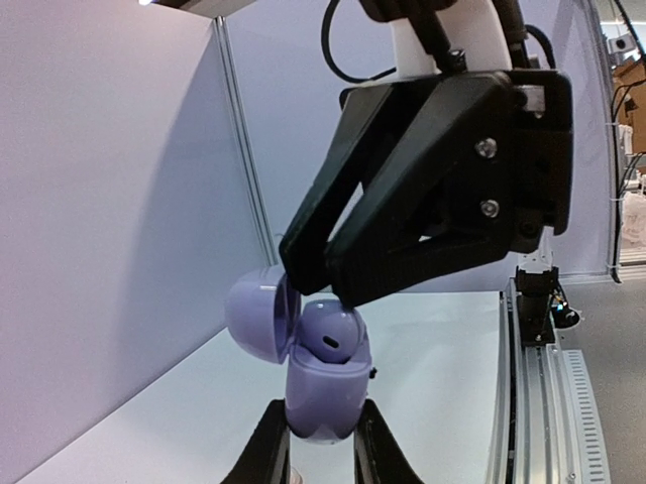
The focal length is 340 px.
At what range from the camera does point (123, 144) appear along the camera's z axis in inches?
26.68

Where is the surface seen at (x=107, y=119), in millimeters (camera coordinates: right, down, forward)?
(-475, -263, 638)

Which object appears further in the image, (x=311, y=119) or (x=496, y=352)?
(x=311, y=119)

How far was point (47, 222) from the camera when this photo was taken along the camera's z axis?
51.7cm

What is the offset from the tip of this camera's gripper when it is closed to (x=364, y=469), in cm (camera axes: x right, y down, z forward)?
(1.1, 0.6, -1.9)

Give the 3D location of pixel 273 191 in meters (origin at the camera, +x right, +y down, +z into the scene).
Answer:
(-0.149, -0.146, 1.070)

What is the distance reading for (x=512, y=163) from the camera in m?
0.099

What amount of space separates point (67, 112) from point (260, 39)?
24.26 inches

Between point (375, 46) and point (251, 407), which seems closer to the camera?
point (251, 407)

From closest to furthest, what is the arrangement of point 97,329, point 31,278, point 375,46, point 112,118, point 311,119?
point 31,278, point 97,329, point 112,118, point 375,46, point 311,119

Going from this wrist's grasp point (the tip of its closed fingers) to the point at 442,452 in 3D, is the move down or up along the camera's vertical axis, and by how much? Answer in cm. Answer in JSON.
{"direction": "down", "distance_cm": 24.1}

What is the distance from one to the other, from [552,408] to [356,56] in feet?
2.918

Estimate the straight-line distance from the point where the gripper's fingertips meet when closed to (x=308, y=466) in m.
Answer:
0.424

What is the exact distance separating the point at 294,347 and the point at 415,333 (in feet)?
2.233

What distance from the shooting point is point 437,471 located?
35.9 centimetres

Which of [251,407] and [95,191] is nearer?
[251,407]

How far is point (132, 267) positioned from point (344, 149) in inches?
28.82

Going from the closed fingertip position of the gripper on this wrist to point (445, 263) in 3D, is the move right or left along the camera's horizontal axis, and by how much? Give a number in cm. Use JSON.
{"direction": "right", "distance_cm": 3.6}

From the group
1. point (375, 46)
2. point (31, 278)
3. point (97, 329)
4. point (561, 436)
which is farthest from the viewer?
point (375, 46)

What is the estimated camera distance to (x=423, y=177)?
0.081 m

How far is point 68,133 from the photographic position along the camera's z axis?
0.552 meters

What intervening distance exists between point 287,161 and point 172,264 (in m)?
0.454

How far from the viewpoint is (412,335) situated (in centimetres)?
70.0

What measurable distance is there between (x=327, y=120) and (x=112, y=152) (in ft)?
1.854

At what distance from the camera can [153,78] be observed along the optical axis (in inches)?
29.49

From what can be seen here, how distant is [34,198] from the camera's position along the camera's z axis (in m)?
0.492

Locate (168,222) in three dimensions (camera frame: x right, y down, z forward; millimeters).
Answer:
(-374, -37, 790)
